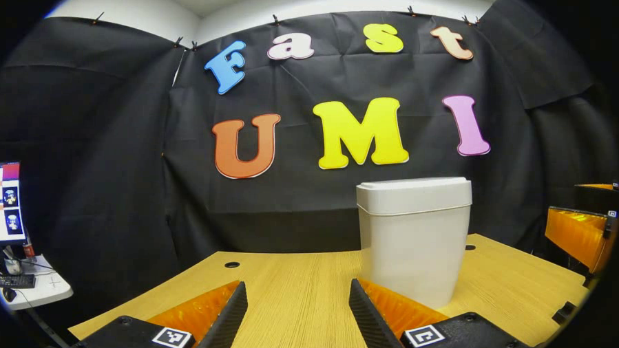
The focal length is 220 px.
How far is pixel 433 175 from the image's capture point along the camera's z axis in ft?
2.649

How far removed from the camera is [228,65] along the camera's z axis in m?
0.904

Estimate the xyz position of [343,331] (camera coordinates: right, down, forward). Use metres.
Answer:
(0.059, 0.285, 0.267)

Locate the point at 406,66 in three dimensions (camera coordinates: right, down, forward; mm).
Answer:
(459, -590, 857)

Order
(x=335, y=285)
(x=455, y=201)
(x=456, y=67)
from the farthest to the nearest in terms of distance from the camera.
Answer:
(x=456, y=67), (x=335, y=285), (x=455, y=201)

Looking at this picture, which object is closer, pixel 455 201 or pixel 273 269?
pixel 455 201

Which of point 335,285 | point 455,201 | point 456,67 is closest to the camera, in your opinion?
point 455,201

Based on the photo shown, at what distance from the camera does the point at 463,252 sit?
28.1cm

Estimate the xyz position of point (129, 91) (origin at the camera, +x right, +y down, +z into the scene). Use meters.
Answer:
(-0.785, -0.449, 0.666)

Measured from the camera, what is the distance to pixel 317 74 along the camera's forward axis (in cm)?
86.3

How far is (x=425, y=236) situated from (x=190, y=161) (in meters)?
0.898

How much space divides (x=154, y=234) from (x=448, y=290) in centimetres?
102.2

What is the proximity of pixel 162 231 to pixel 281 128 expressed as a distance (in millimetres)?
719

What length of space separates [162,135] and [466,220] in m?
1.133

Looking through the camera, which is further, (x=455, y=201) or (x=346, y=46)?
(x=346, y=46)

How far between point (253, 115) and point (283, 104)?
13.5 centimetres

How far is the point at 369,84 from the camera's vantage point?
0.849 m

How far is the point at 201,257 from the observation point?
80.5cm

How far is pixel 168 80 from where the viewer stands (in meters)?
0.872

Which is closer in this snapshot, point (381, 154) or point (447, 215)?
point (447, 215)

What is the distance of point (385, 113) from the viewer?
2.768 feet

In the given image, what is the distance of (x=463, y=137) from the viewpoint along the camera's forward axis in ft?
2.477

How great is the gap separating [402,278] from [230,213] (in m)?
0.699
